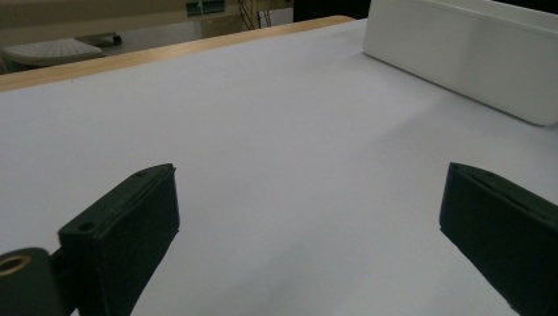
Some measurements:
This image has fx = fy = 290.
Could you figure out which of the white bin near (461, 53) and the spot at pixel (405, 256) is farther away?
The white bin near (461, 53) is the farther one.

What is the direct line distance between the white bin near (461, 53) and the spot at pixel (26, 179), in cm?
That's roughly 45.2cm.

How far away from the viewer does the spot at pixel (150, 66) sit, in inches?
About 14.3in.

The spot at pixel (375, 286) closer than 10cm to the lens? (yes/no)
No.

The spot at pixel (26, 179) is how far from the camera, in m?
0.208m, roughly.

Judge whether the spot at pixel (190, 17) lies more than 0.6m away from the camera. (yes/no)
Yes.

